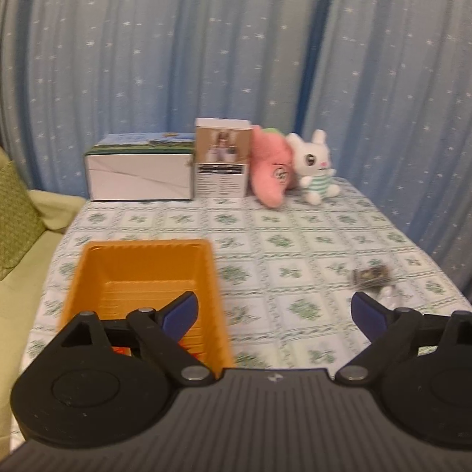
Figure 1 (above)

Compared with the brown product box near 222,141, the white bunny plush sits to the right in the photo.
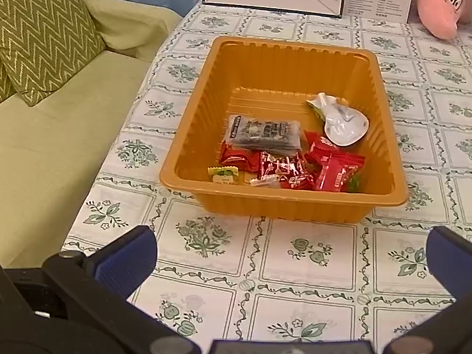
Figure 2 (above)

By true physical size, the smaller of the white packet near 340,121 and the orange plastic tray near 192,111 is the white packet.
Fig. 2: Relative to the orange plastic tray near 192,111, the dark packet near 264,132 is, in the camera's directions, 70mm to the right, 22mm down and 46mm forward.
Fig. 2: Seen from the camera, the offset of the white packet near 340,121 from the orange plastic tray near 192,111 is 156mm to the right, 8mm down and 55mm forward.
